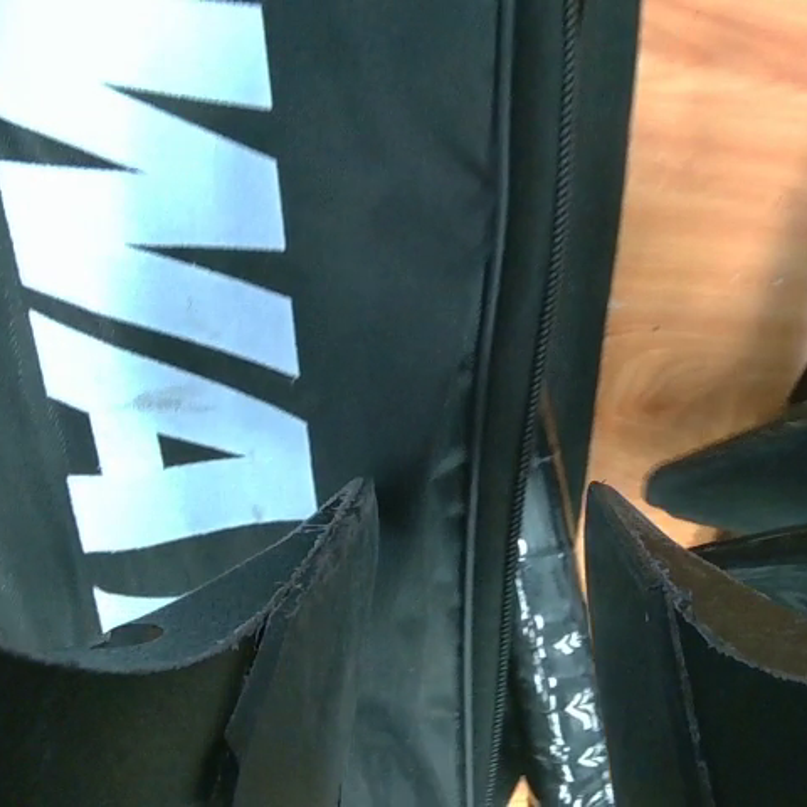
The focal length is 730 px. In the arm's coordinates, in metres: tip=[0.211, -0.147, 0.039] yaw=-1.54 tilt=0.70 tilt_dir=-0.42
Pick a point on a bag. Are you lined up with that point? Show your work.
Bag: pixel (189, 239)
Going straight down, the gripper lands at: (445, 458)
Error right in the picture: about -0.052 m
Error up in the picture: about 0.051 m
Picture right, in the arm's axes = (cos(yaw), sin(yaw)) = (cos(-1.54), sin(-1.54)) = (0.031, -1.000)
Picture up, in the arm's axes = (-sin(yaw), cos(yaw)) = (1.000, 0.031)
Move = error right * picture right + error up * picture up = -0.052 * (0.031, -1.000) + 0.051 * (1.000, 0.031) = (0.049, 0.054) m
Goal = tip + move = (0.211, -0.147) + (0.049, 0.054) = (0.260, -0.093) m
Distance to move = sqrt(0.049^2 + 0.054^2) = 0.073 m
Lined up (within 0.02 m)? 0.073 >= 0.02, so no
